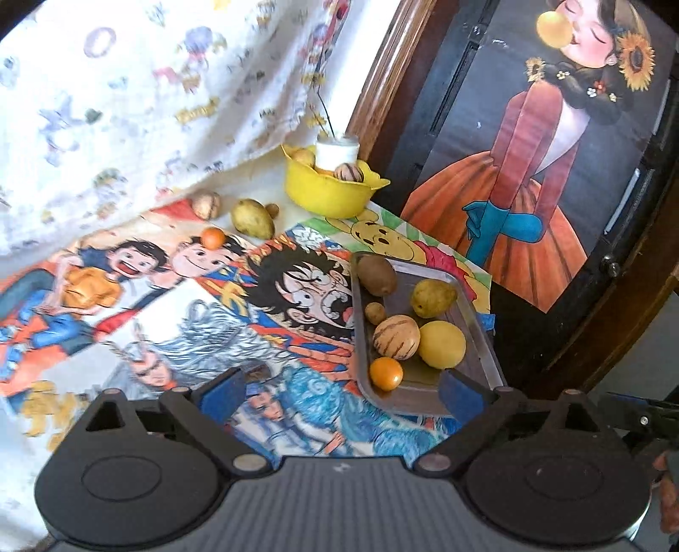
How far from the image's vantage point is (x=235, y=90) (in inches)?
13.74

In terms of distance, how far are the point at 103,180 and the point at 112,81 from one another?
0.108 meters

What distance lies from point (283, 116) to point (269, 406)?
0.493 m

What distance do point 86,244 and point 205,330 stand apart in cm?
21.2

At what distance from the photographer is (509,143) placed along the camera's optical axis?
725 millimetres

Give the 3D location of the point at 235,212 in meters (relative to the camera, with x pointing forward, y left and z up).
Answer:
(0.434, 0.158, 0.121)

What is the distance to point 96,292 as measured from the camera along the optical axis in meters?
0.261

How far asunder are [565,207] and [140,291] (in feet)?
3.361

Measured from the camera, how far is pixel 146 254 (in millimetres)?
342

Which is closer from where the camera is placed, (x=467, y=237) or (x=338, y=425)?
(x=338, y=425)

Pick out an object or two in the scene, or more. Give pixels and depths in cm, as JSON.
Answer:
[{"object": "metal tray", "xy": [470, 314], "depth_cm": 46.6}]

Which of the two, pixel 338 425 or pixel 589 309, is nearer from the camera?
pixel 338 425

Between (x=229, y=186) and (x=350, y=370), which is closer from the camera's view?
(x=350, y=370)

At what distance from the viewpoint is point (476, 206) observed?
0.848 meters

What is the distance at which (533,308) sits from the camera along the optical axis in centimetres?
91.8

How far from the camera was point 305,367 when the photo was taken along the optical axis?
306 mm

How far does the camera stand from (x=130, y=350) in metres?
0.235

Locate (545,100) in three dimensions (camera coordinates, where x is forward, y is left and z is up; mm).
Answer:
(618, -570, 546)
